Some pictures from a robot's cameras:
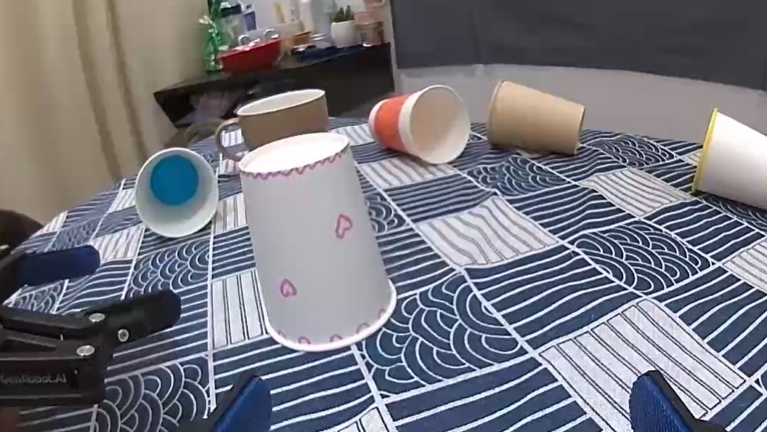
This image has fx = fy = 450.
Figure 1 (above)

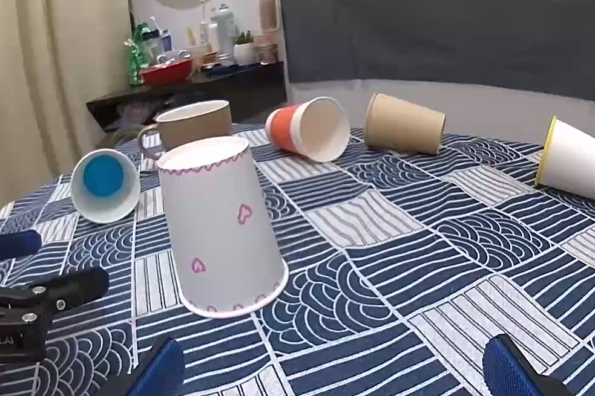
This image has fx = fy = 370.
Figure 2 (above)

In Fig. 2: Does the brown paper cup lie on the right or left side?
Right
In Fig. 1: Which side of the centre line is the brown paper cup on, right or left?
Right
